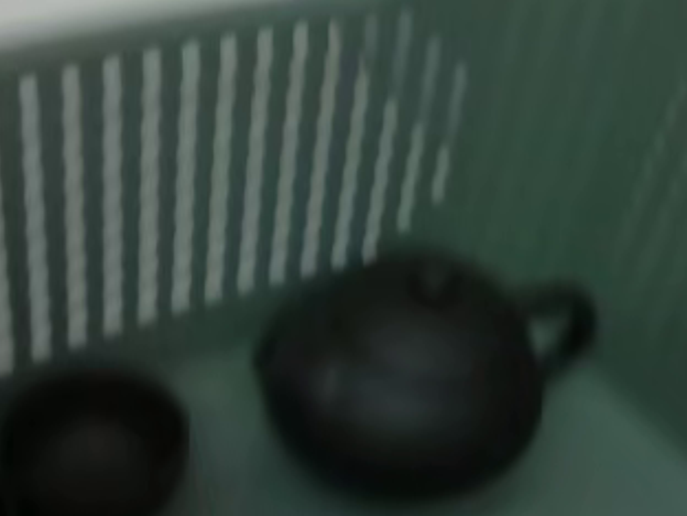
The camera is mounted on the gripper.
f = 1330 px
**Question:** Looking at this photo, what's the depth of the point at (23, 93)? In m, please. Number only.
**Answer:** 0.301

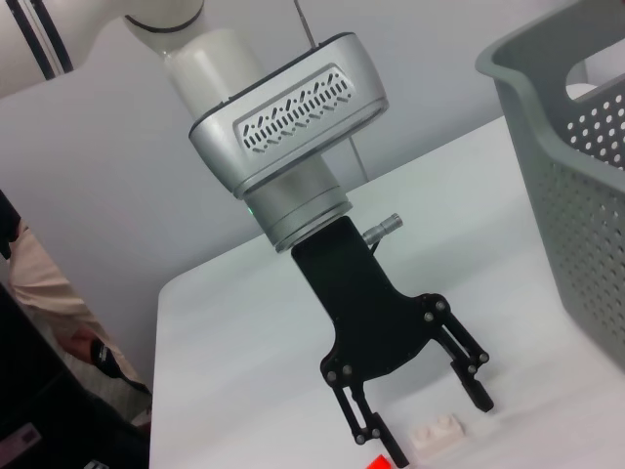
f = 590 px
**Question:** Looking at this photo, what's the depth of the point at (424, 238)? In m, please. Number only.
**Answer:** 0.572

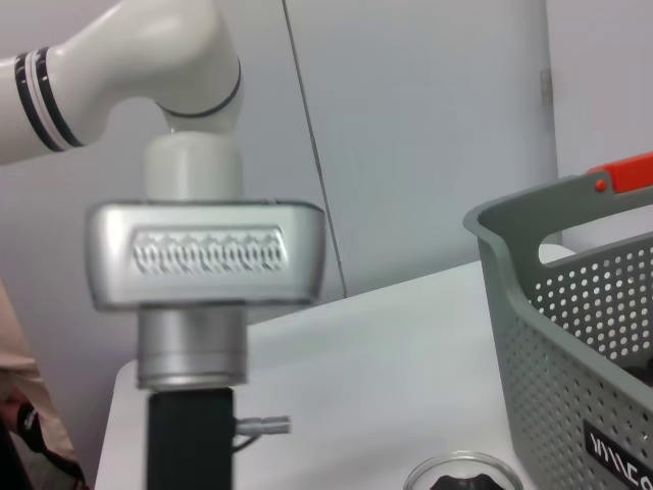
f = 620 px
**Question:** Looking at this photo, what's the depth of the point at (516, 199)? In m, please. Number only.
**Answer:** 0.438

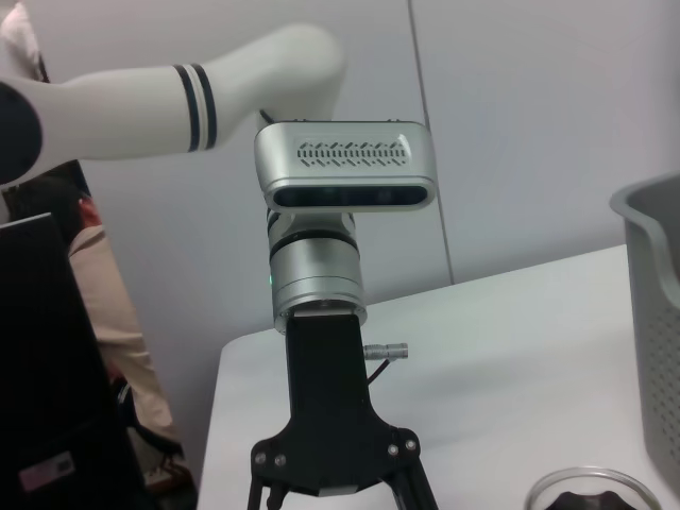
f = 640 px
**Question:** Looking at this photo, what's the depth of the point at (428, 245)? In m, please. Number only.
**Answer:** 0.812

